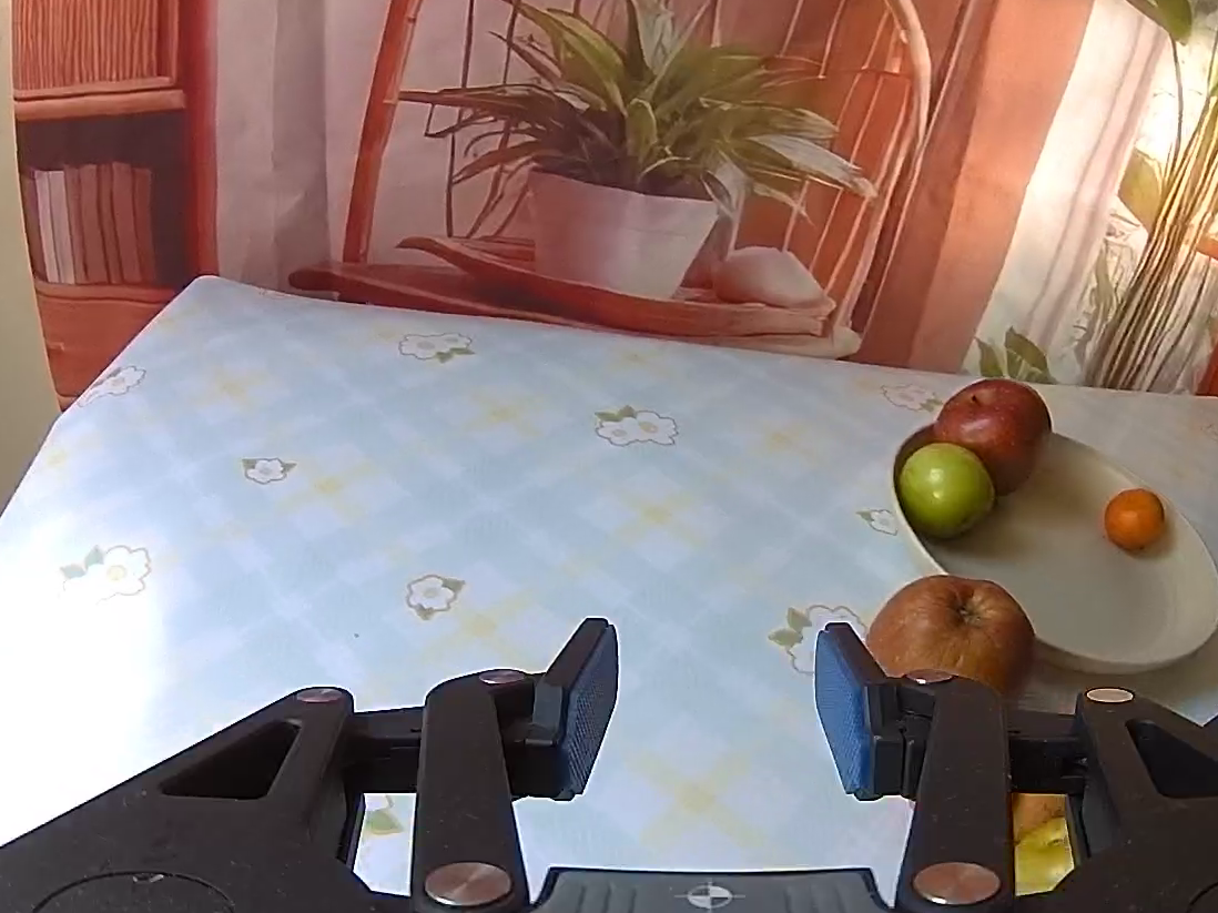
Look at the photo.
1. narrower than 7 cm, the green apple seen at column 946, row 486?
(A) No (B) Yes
(B)
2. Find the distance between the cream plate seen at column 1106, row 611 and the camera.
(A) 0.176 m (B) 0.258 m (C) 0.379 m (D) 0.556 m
(C)
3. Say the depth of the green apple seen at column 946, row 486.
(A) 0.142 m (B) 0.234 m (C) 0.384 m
(C)
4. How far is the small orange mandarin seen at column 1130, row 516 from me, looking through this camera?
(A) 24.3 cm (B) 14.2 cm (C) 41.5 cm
(C)
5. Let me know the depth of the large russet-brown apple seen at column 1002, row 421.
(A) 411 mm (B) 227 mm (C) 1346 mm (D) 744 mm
(A)
